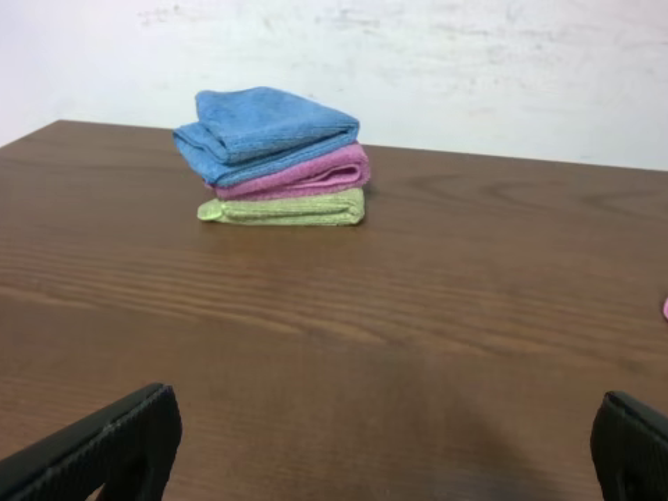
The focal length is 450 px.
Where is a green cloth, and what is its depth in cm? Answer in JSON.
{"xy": [334, 209], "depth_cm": 43.1}
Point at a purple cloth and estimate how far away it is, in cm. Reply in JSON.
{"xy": [334, 173], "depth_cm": 45.1}
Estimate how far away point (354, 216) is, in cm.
43.5
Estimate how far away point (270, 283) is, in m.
0.368
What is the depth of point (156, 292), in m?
0.353
